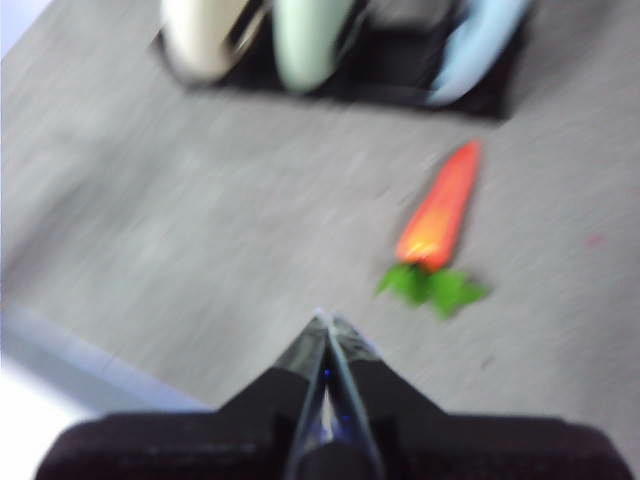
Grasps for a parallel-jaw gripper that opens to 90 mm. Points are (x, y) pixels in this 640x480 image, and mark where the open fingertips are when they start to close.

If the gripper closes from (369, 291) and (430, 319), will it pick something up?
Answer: No

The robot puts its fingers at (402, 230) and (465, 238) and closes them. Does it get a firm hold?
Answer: Yes

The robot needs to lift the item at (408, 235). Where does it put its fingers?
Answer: [[410, 212], [471, 231]]

